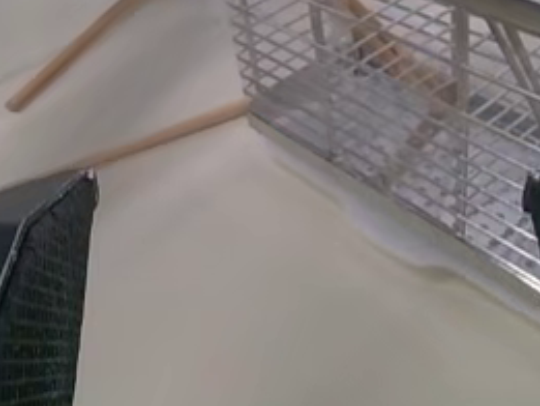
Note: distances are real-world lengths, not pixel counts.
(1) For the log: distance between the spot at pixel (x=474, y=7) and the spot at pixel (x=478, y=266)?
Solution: About 13.0 centimetres, straight-line.
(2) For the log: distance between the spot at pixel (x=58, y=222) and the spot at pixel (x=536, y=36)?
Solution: About 19.2 centimetres, straight-line.
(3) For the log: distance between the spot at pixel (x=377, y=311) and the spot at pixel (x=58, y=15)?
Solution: About 33.9 centimetres, straight-line.
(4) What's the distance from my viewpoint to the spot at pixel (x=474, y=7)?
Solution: The spot at pixel (x=474, y=7) sits about 24.3 centimetres away.
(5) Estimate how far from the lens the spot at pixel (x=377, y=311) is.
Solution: The camera is 33.3 centimetres from the spot at pixel (x=377, y=311).
